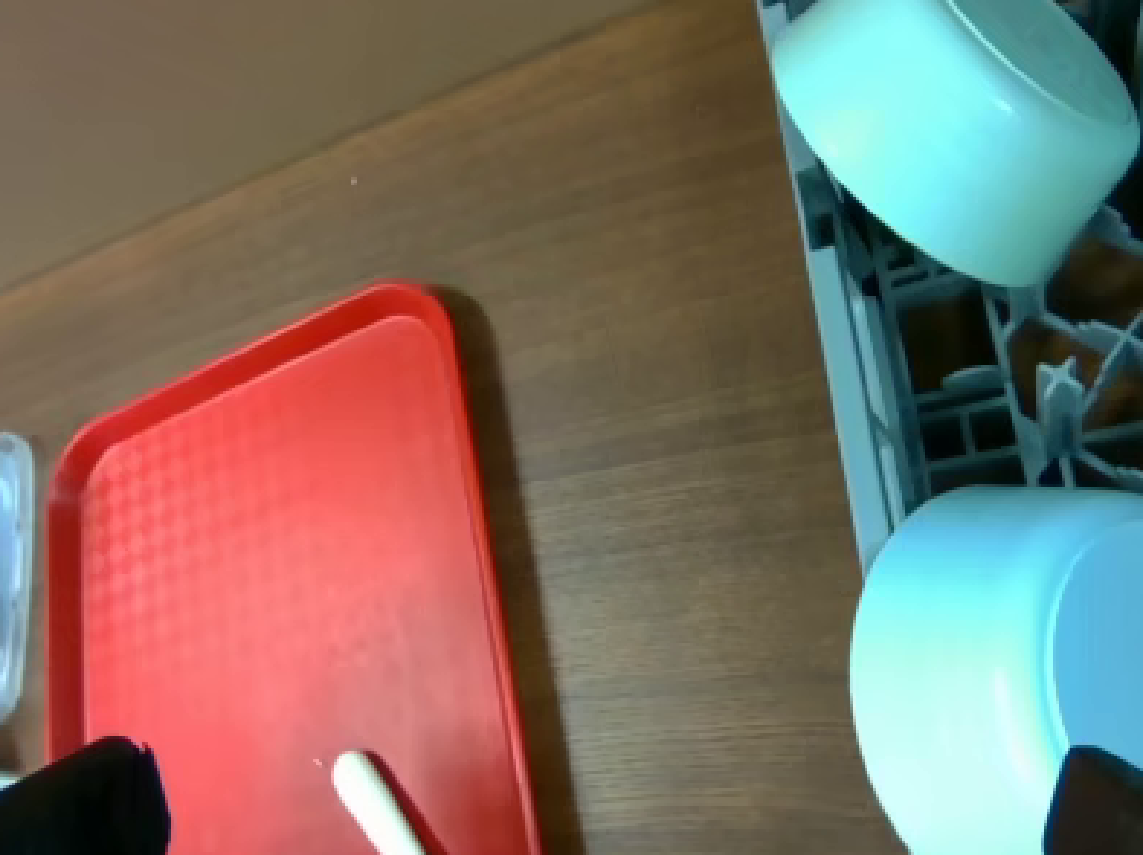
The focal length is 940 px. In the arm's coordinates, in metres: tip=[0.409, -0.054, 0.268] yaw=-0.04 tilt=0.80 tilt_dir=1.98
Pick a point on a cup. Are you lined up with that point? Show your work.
Cup: at (958, 102)
Spot straight below the gripper: (859, 742)
Error right in the picture ≈ 0.039 m
Error up in the picture ≈ 0.167 m
Picture right, in the arm's axes = (cos(yaw), sin(yaw)) = (cos(-0.04), sin(-0.04)) = (0.999, -0.040)
Picture up, in the arm's axes = (-sin(yaw), cos(yaw)) = (0.040, 0.999)
Move = error right × picture right + error up × picture up = 0.039 × (0.999, -0.040) + 0.167 × (0.040, 0.999) = (0.046, 0.165) m
Target = tip + move = (0.409, -0.054) + (0.046, 0.165) = (0.455, 0.111) m
Length of the move = √(0.046² + 0.165²) = 0.171 m
Lined up (within 0.02 m)? 0.171 ≥ 0.02, so no
